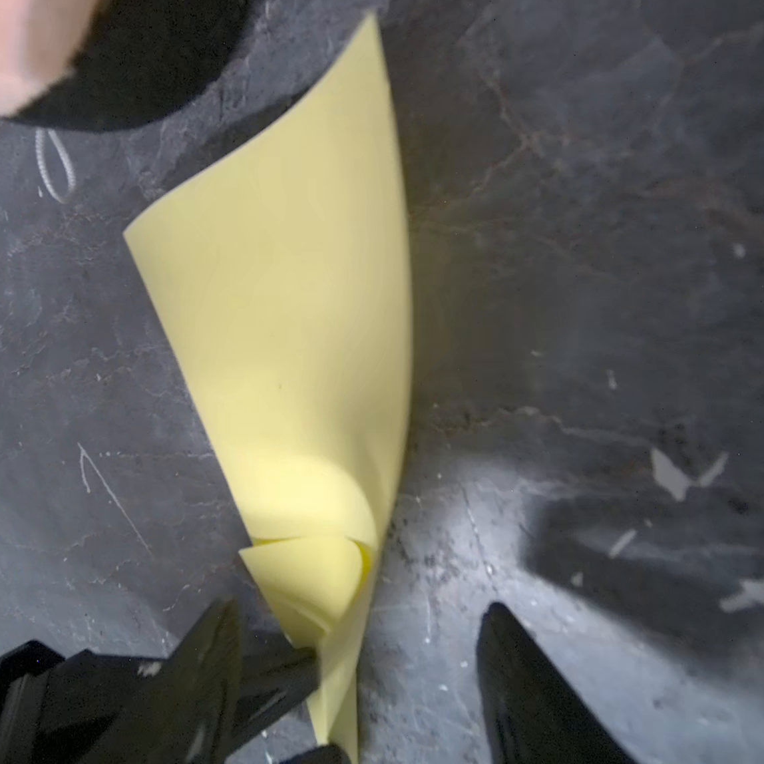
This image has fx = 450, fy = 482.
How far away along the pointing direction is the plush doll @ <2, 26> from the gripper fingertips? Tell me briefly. 22 millimetres more.
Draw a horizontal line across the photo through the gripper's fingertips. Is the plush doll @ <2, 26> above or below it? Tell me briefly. The plush doll @ <2, 26> appears above the gripper's fingertips in the photo.
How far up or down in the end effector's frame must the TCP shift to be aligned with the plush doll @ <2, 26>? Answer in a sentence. Shift 100 millimetres up.
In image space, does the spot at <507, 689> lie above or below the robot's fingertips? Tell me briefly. The spot at <507, 689> appears below the robot's fingertips in the image.
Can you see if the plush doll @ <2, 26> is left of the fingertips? Yes.
